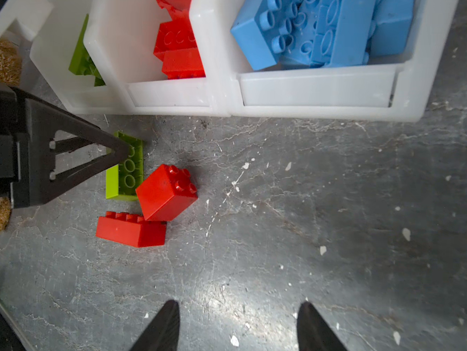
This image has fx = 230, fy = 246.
> Give me the fingertip distance to the red lego located at (166,192). [inches] Format: JSON
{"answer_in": 5.0}
> How far ahead of the fingertips, in the direction they point, is the green lego located at (126,174), in inches? Format: JSON
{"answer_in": 6.0}
> left/right distance from the fingertips to the green lego located at (126,174)
[inches] Format: JSON Positive means right.
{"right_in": -4.8}
